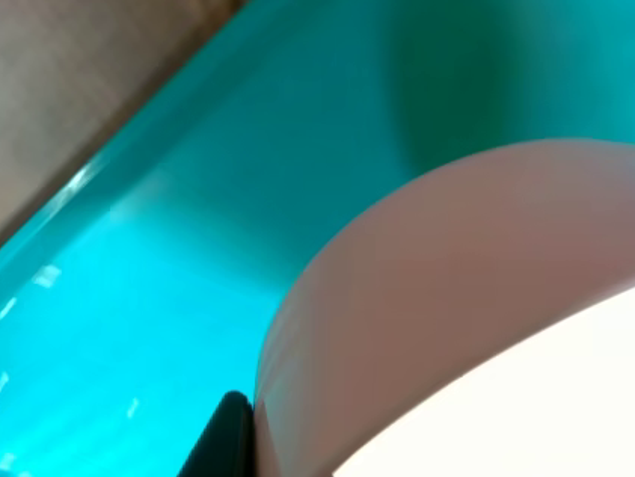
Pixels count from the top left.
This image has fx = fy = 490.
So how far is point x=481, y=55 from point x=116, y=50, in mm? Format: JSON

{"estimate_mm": 105}

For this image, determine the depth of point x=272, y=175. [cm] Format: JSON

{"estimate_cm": 15.9}

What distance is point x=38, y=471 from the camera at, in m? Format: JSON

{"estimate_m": 0.238}

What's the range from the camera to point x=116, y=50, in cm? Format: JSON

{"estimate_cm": 13.5}

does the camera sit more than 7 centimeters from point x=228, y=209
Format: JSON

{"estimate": true}

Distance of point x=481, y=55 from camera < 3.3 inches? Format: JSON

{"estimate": false}

